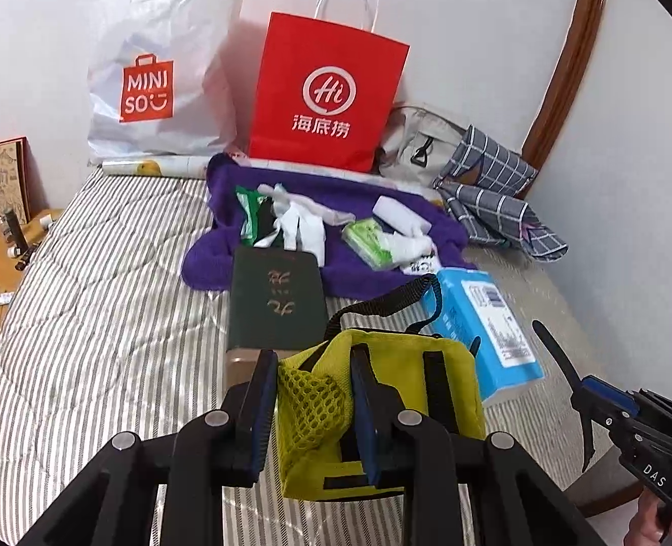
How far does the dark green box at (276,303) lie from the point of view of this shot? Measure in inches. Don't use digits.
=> nine inches
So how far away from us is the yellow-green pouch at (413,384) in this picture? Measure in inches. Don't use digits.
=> five inches
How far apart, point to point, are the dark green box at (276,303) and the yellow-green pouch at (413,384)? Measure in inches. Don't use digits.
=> five inches
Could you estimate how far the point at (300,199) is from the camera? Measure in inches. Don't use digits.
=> fourteen inches
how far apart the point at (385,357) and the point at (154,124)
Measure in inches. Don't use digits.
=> seventeen inches
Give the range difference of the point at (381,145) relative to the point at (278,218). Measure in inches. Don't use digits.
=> eight inches
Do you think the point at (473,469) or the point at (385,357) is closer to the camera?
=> the point at (473,469)
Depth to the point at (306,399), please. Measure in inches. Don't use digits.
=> four inches
